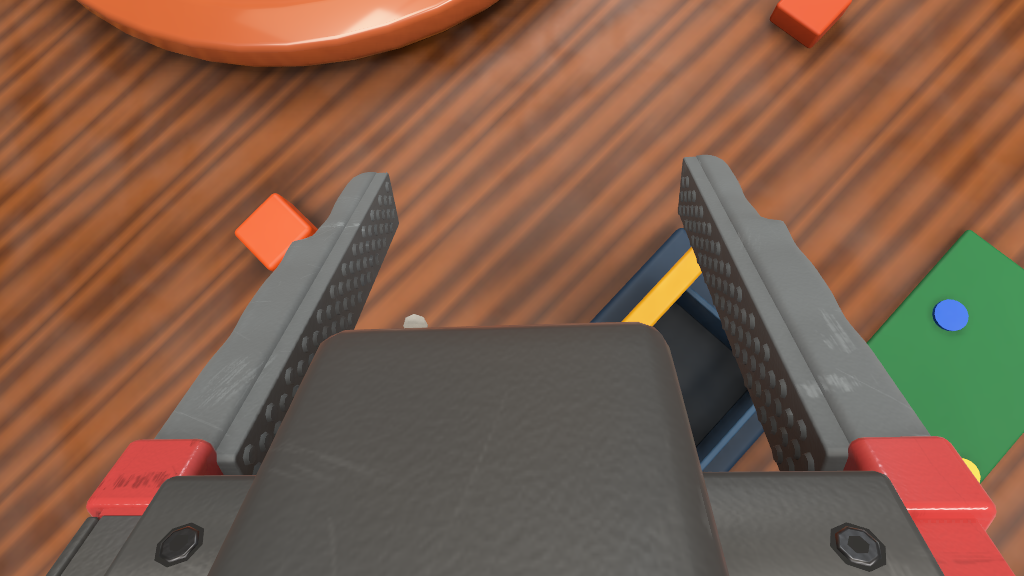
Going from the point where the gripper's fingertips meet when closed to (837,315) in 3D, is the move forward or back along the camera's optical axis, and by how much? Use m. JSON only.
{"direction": "back", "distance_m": 0.068}

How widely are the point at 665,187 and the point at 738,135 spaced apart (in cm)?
5.1

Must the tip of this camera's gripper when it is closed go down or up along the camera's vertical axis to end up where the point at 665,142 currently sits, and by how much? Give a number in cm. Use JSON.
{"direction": "up", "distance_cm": 5.5}

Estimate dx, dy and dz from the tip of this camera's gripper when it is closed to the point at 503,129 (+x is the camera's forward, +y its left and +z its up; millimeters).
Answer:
(176, 11, 66)

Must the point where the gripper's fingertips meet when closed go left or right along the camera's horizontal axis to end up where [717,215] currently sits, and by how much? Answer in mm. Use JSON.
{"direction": "right", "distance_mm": 39}

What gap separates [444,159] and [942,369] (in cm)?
28.5

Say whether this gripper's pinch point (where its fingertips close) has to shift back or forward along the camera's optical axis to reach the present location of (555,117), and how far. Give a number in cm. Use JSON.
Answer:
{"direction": "forward", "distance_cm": 17.5}

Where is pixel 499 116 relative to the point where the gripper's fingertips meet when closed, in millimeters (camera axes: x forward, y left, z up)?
(178, 14, 74)

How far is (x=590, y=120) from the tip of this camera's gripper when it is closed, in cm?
19.0

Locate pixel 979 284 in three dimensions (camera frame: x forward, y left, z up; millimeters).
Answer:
(299, -240, 2)

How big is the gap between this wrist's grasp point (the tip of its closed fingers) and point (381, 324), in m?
0.186

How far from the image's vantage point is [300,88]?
1.181 feet

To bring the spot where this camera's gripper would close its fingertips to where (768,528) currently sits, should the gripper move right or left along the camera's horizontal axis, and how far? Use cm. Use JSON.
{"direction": "right", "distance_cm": 1.9}

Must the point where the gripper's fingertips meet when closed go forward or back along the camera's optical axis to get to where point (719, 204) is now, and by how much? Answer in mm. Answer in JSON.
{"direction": "back", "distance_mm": 32}

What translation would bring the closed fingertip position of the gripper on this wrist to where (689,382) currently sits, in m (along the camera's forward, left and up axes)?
(0.125, -0.082, -0.075)

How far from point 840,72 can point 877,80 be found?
0.020 m

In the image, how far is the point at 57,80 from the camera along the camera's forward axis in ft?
1.236

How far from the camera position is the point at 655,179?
0.329 m

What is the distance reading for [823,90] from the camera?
12.99 inches

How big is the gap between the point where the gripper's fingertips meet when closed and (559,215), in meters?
0.165
